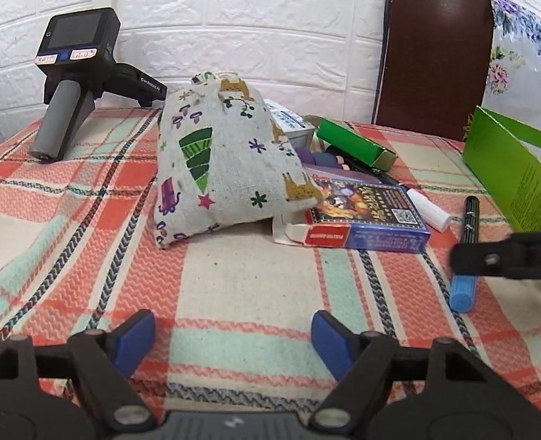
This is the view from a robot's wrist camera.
> How far do you reckon the surface at column 88, row 23 is from the surface at column 373, row 319? Use cm.
37.8 cm.
> Between the surface at column 152, row 249 and the surface at column 334, row 203, which is at greater depth?
The surface at column 334, row 203.
> Please tell me the depth of the surface at column 451, row 163 as seen from the camera. Use cm.
36.3 cm.
